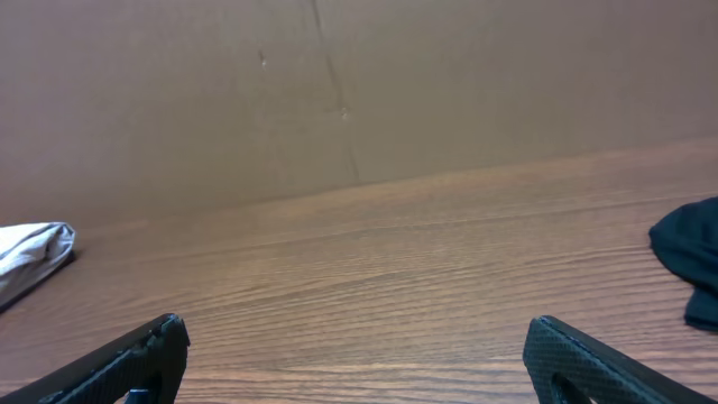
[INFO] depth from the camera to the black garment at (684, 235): 14 inches.
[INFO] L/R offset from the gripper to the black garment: Right: 12 inches.
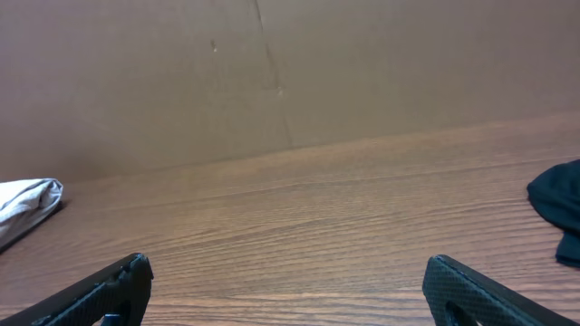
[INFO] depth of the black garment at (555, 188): 14 inches.
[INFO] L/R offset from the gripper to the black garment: Right: 12 inches.
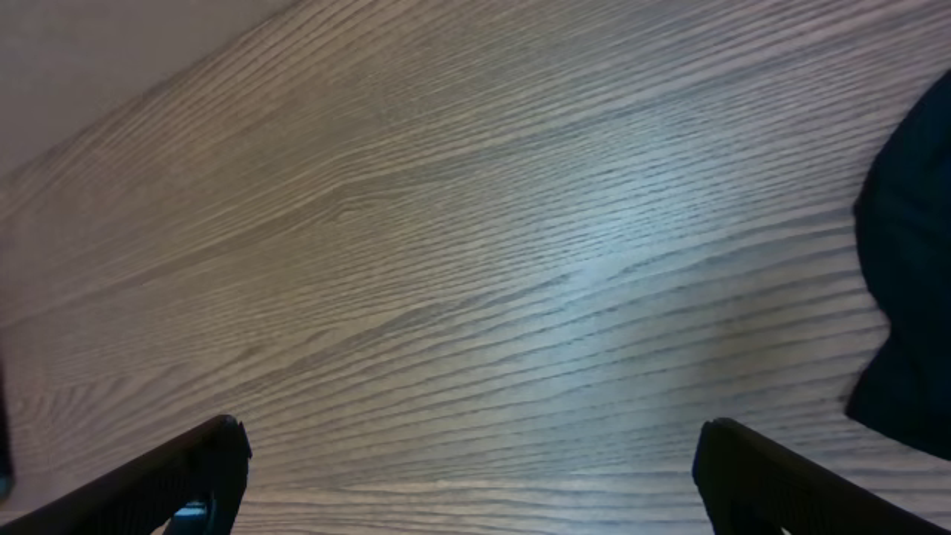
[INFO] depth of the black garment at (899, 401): 9 inches.
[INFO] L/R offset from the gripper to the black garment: Right: 8 inches.
